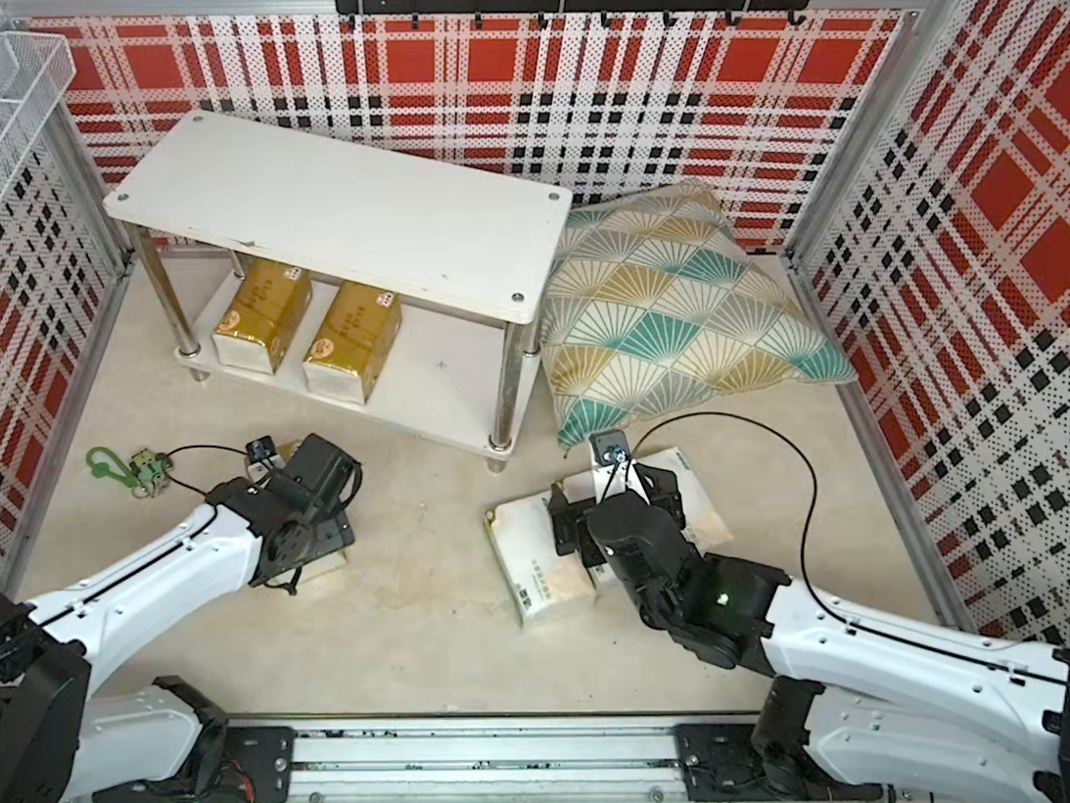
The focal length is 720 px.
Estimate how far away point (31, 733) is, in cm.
40.7
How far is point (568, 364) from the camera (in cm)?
93.5
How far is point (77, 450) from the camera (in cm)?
99.7
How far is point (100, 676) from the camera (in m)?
0.454
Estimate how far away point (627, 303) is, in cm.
94.7
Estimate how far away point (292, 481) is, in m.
0.687
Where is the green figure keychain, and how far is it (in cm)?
(147, 474), 95.3 cm
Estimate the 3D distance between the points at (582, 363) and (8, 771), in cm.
70.1
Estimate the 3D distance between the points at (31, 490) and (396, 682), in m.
0.586
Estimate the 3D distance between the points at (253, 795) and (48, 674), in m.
0.417
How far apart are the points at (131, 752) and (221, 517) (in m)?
0.186
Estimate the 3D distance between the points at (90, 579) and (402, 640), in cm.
44.9
